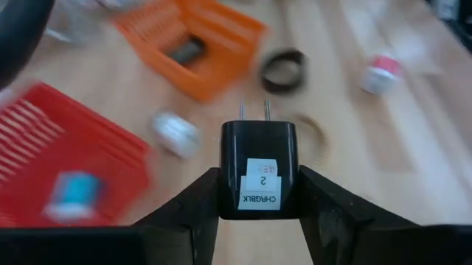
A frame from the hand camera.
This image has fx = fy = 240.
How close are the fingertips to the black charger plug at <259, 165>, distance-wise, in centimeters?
It's 2.0 cm.
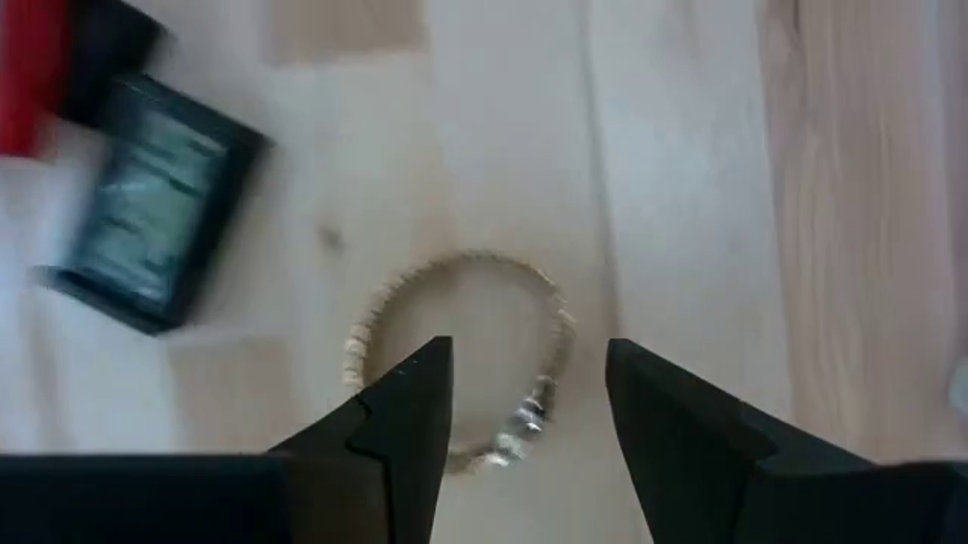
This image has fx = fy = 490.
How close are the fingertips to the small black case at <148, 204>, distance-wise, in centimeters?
It's 10.7 cm.
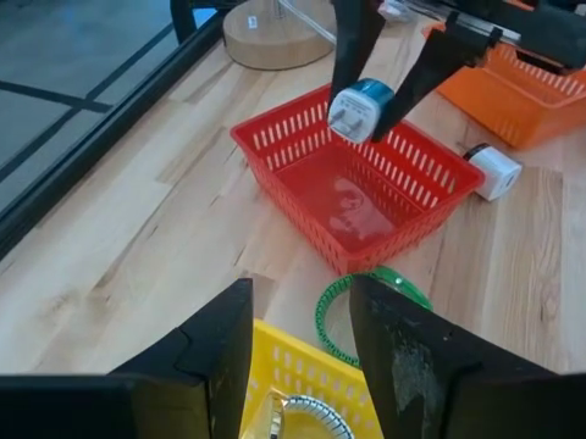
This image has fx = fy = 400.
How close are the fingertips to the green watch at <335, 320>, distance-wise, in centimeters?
It's 16.3 cm.
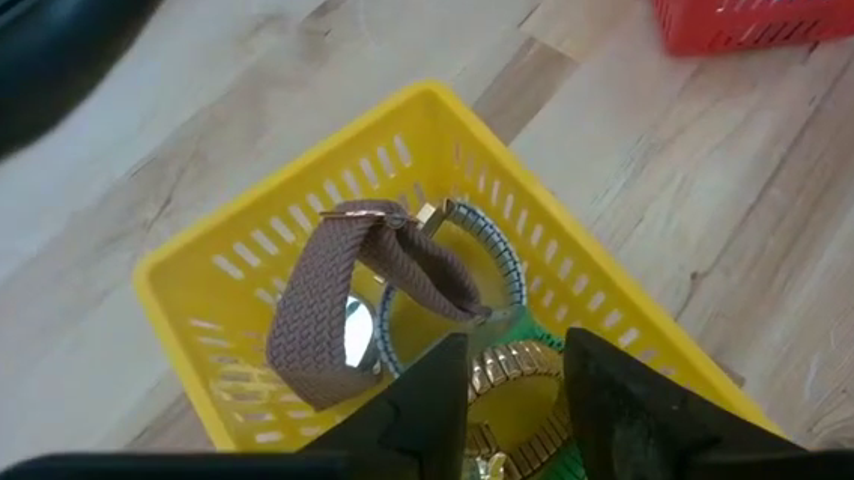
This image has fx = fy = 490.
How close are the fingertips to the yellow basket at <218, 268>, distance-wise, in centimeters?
It's 10.7 cm.
